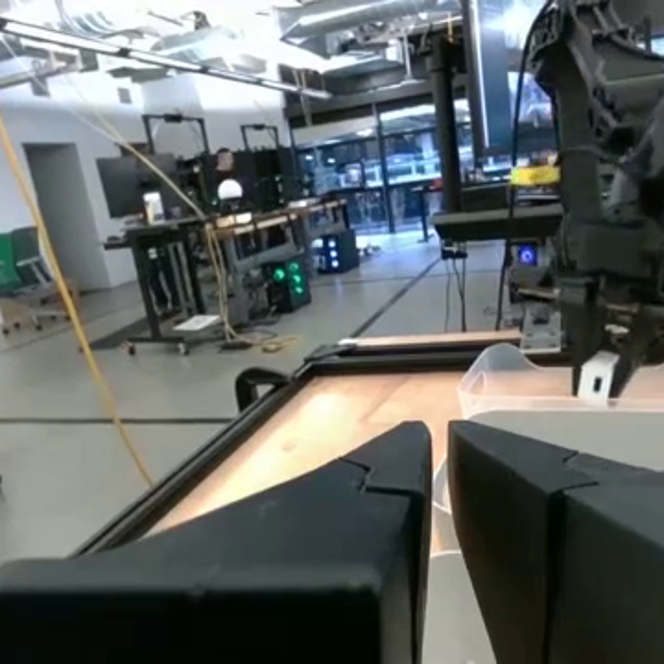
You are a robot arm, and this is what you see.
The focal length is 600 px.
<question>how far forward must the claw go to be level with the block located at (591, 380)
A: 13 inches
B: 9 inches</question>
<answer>A</answer>
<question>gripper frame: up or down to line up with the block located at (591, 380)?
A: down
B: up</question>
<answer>A</answer>
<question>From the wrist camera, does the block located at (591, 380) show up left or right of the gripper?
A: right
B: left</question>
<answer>A</answer>
